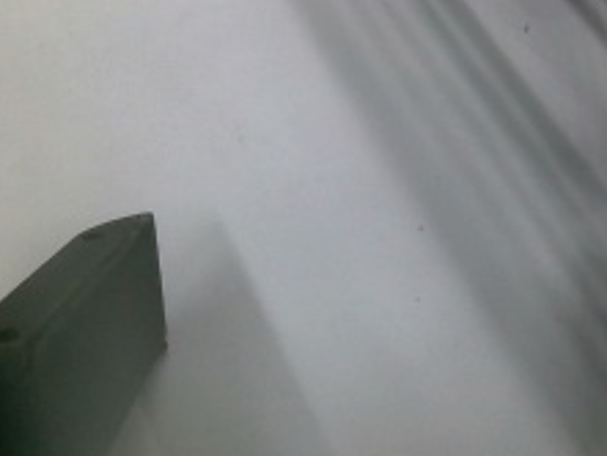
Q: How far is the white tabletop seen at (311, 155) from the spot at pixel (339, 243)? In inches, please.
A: Around 0.8 inches, point to point.
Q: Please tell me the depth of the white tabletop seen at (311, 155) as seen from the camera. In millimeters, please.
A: The camera is 118 millimeters from the white tabletop seen at (311, 155).
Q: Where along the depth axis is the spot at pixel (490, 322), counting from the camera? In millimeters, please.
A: The depth is 100 millimeters.
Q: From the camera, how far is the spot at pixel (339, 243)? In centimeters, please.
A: Roughly 10.9 centimeters from the viewpoint.
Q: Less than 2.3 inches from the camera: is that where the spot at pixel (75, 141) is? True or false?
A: false
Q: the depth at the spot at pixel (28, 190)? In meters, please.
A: Estimated at 0.120 meters.
